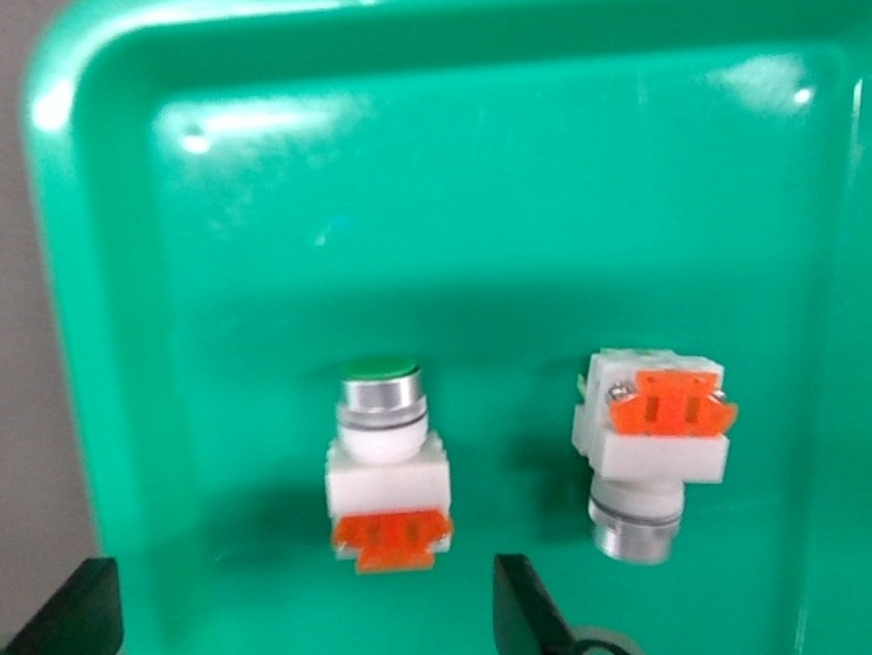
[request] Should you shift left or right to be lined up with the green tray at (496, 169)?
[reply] right
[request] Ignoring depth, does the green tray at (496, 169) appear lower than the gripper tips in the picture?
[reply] no
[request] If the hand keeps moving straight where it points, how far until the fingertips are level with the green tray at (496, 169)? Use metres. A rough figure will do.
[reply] 0.04
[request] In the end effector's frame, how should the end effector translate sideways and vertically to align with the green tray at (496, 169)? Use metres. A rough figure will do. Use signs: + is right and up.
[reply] 0.06, 0.12
